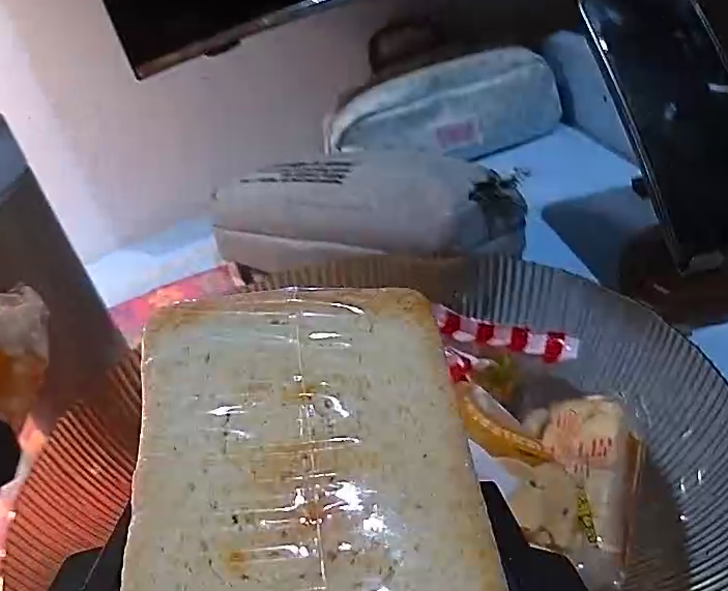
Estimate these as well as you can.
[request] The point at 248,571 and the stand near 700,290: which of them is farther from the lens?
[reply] I think the stand near 700,290.
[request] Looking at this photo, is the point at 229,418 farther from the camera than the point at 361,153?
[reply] No.
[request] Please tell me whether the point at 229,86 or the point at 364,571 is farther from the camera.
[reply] That would be the point at 229,86.
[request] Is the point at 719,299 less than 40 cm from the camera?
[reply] Yes.
